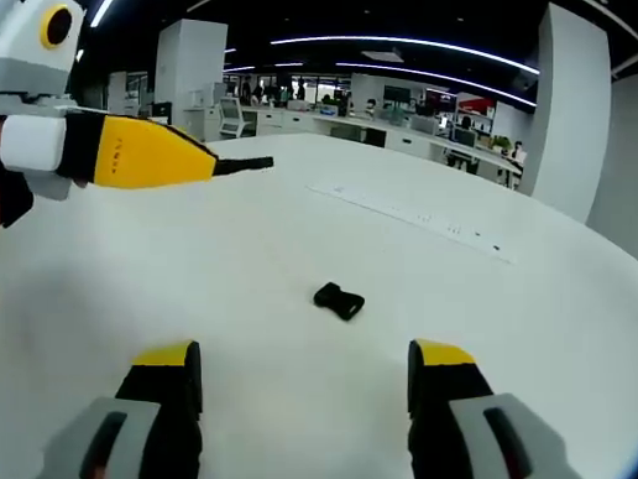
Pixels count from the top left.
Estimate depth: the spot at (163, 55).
340.2 centimetres.

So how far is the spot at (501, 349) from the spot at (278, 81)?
566.3 centimetres.

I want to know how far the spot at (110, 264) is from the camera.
16.7 centimetres.

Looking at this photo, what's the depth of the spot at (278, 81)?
462.2 centimetres.

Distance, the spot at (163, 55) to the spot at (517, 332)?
576.0 centimetres.

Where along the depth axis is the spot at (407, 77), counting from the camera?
439.8 centimetres.

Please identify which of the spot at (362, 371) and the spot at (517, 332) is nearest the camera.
The spot at (362, 371).

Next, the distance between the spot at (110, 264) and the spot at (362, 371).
20.9 centimetres.

